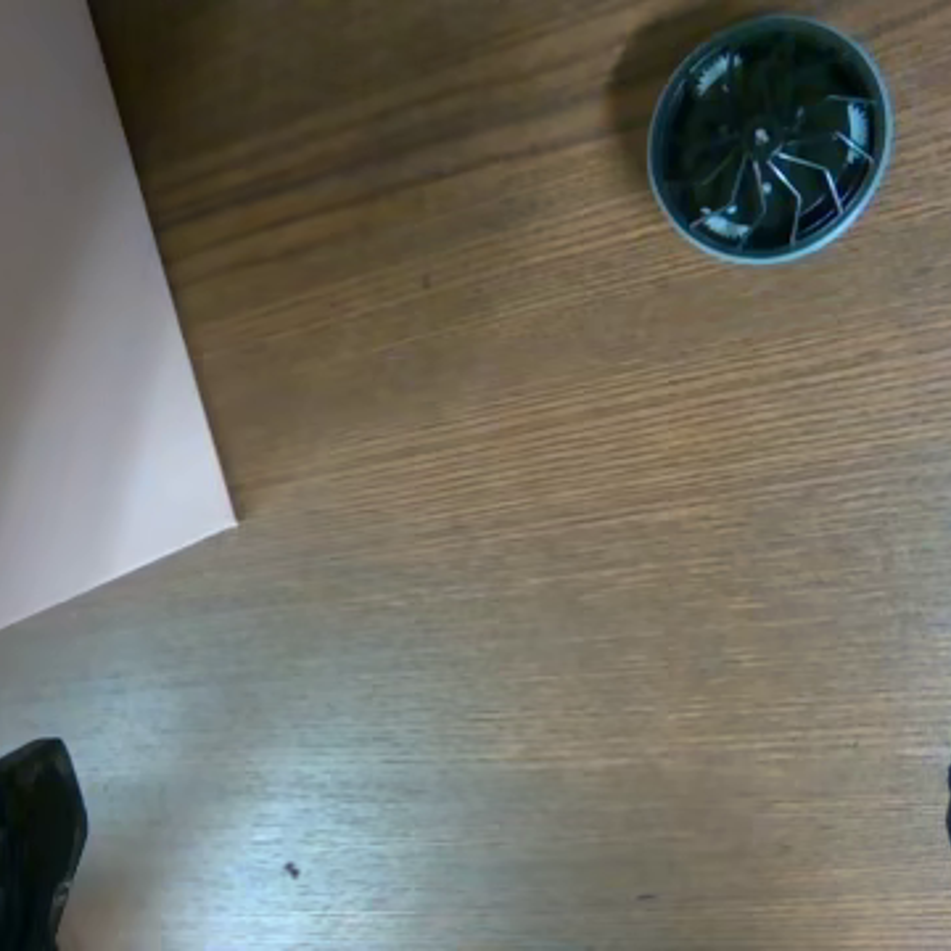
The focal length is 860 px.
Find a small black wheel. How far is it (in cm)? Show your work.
Position in the image: (772, 120)
Edges: (665, 87), (873, 191)
Size in pixels = √((873 − 665)² + (191 − 87)²) = 233 px
Actual size ≈ 5.2 cm
Distance = focal length × actual size ÷ size in pixels = 860 × 5.2 ÷ 233 = 19.2 cm
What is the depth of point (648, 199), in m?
0.23
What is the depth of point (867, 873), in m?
0.24
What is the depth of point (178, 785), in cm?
33.2
